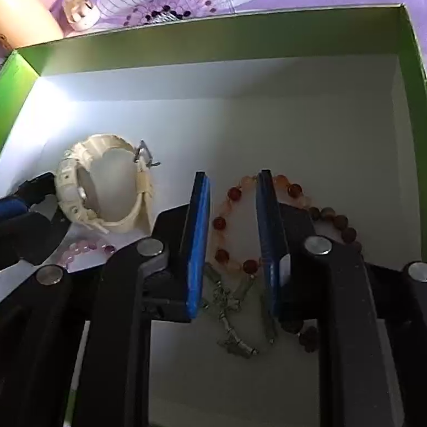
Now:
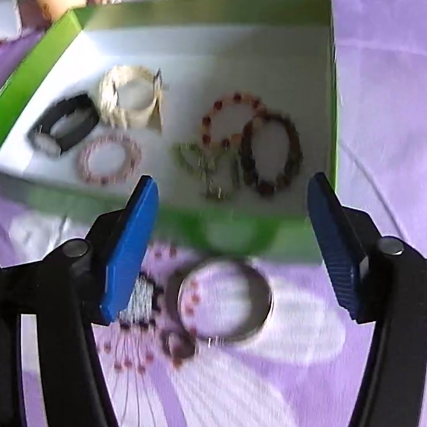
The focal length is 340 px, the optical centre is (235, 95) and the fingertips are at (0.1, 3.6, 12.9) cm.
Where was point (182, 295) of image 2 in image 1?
out of view
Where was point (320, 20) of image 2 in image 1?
[390, 46]
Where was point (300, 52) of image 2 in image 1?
[354, 89]
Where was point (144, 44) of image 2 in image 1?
[125, 90]
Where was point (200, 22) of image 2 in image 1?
[201, 55]
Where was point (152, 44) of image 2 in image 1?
[136, 88]
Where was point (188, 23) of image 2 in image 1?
[183, 58]
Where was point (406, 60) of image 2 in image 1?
out of view
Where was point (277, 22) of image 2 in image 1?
[321, 50]
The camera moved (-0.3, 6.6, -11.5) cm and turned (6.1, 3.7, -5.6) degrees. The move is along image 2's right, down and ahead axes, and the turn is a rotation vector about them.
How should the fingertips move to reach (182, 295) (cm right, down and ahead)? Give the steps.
Match in image 1: out of view, so can't triangulate
Depth by eye ~ 18.9 cm
Right of the camera ~ -3.3 cm
Down from the camera ~ 12.9 cm
Offset = (right, down, depth) - fingertips = (-3.3, 12.9, 18.9) - (0.1, 3.6, 12.9) = (-3.4, 9.3, 6.0) cm
Would closing now pinch that exact spot? no
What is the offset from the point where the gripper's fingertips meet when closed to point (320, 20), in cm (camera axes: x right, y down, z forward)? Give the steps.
Match in image 1: (390, 46)
Lens distortion: significant, but it mostly cancels in the depth
Without the rotation = (390, 46) rotated by (-6.1, -3.7, 5.6) degrees = (365, 97)
Parallax in y = 97 - 20 = 77 px
Pixels from centre = 97 - 95 = 2 px
Depth = (focal length * move down - pixels from centre * move ahead) / parallax = (340 * 6.6 - 2 * (-11.5)) / 77 = (2244 - (-23)) / 77 = 2267 / 77 = 29.4 cm
Right of the camera ~ 7.7 cm
Down from the camera ~ -6.8 cm
Offset = (right, down, depth) - fingertips = (7.7, -6.8, 29.4) - (0.1, 3.6, 12.9) = (7.6, -10.4, 16.5) cm
Would closing now pinch that exact spot? no
